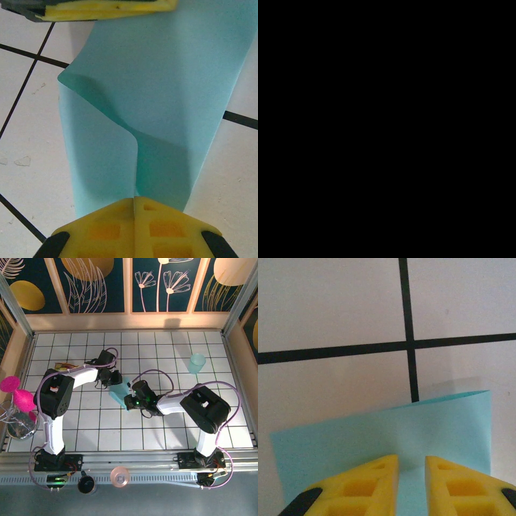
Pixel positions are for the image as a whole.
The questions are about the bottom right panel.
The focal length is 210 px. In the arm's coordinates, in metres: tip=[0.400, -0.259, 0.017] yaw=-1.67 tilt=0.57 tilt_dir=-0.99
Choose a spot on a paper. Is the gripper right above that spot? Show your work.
Paper: pixel (452, 425)
Where the gripper would land: (404, 458)
Error right in the image: about 0.027 m
Error up in the image: about 0.013 m
Image right, in the arm's axes = (cos(yaw), sin(yaw)) = (cos(-1.67), sin(-1.67)) = (-0.099, -0.995)
Image up, in the arm's axes = (-sin(yaw), cos(yaw)) = (0.995, -0.099)
Move = error right * image right + error up * image up = 0.027 * (-0.099, -0.995) + 0.013 * (0.995, -0.099) = (0.010, -0.028) m
New position = tip + move = (0.400, -0.259) + (0.010, -0.028) = (0.410, -0.287) m
Length of the move = sqrt(0.010^2 + (-0.028)^2) = 0.030 m
Lined up (within 0.02 m)? 0.030 >= 0.02, so no
